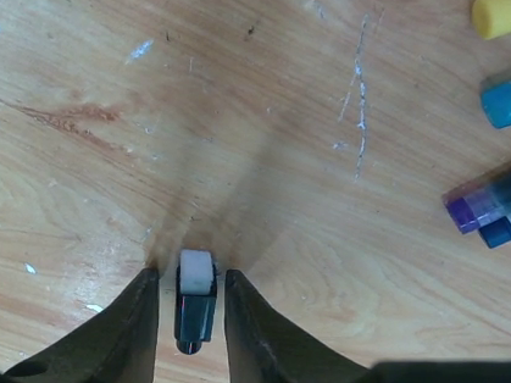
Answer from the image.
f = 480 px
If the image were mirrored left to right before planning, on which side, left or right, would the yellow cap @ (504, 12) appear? left
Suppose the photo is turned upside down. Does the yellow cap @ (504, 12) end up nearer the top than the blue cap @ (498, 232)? no
